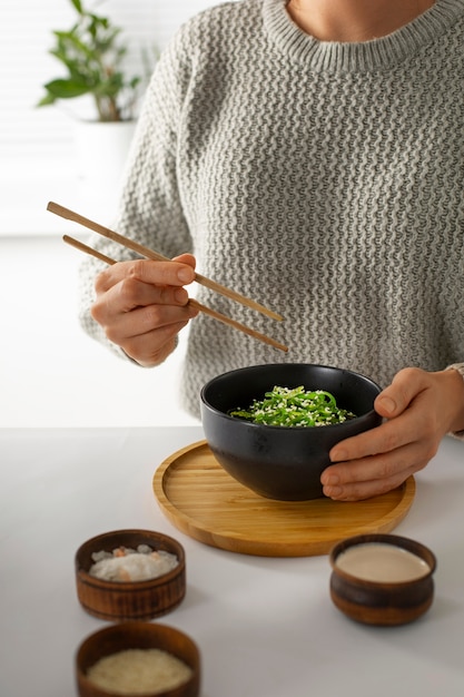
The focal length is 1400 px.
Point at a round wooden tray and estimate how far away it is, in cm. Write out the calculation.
Pixel: (263, 517)
Opposite edges: (156, 494), (392, 528)
Span in pixels = √((392 - 156)² + (528 - 494)²) = 238 px
Real span ≈ 19.8 cm
Depth = focal length · real span / span in pixels = 1400 · 19.8 / 238 = 116.5 cm
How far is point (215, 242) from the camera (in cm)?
147.3
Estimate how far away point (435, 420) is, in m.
1.211
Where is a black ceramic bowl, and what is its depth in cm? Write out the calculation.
Pixel: (280, 445)
Opposite edges: (209, 443), (372, 405)
Span in pixels = √((372 - 209)² + (443 - 405)²) = 167 px
Real span ≈ 13.7 cm
Depth = focal length · real span / span in pixels = 1400 · 13.7 / 167 = 114.9 cm
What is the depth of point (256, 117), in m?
1.464
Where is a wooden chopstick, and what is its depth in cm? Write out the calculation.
Pixel: (156, 257)
Opposite edges: (49, 204), (280, 320)
Span in pixels = √((280 - 49)² + (320 - 204)²) = 258 px
Real span ≈ 22.5 cm
Depth = focal length · real span / span in pixels = 1400 · 22.5 / 258 = 122.1 cm
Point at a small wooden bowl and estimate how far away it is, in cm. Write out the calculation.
Pixel: (137, 641)
Opposite edges: (76, 655), (199, 655)
Span in pixels = 199 - 76 = 123 px
Real span ≈ 8.4 cm
Depth = focal length · real span / span in pixels = 1400 · 8.4 / 123 = 95.6 cm
